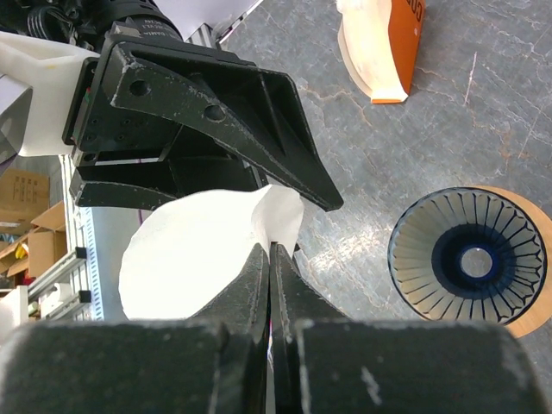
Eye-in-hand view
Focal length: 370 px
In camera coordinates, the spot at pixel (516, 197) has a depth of 10.9 in.
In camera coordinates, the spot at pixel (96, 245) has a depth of 33.9 in.
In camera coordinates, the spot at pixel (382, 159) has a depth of 19.6 in.
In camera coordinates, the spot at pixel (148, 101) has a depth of 5.9 in.
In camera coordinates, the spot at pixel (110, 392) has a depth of 1.2 in.
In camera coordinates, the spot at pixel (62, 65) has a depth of 5.9 in.
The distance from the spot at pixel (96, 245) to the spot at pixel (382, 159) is 27.0 in.
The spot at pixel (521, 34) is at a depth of 16.7 in.
